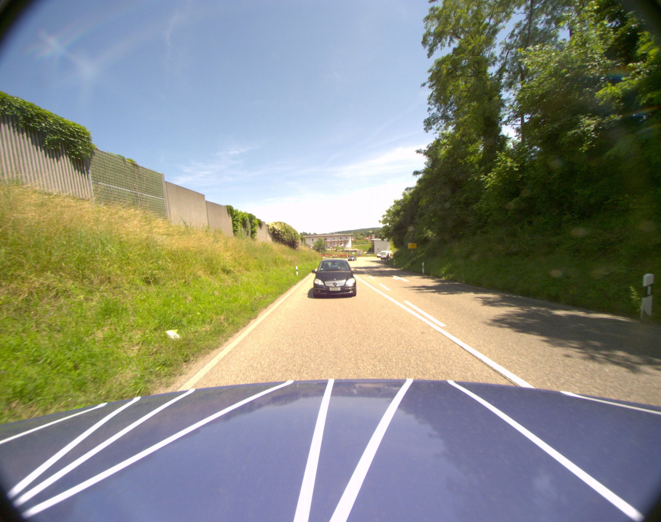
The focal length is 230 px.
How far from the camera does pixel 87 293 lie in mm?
4591

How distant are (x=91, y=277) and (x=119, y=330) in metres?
1.68

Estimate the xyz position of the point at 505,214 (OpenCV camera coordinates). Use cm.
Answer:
(951, -268, 1273)

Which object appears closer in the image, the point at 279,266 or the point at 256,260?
the point at 256,260

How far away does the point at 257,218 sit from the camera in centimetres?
3134

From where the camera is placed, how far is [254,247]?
23.9 metres

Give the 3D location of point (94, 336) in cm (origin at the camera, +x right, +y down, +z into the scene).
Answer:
(-374, 114, 366)

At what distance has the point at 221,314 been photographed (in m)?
6.33

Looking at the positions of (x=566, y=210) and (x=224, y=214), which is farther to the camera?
(x=224, y=214)

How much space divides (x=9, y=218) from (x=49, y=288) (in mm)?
1250

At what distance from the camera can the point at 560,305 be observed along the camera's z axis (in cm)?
717

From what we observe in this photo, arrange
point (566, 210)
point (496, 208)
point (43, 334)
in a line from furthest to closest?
point (496, 208) > point (566, 210) > point (43, 334)

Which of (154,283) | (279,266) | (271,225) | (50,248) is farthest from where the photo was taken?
(271,225)

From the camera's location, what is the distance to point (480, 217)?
17126 millimetres

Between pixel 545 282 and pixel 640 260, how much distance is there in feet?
7.52

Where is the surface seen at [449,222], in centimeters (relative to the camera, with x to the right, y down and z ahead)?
(1068, -370, 2110)

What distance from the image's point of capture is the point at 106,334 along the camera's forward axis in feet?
12.8

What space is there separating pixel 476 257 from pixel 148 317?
16807 mm

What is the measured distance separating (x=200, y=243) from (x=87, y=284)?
663cm

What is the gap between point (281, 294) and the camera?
35.9 ft

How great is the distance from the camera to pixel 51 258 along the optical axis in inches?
165

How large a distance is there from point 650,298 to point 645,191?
15.7ft

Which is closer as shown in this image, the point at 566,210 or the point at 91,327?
the point at 91,327
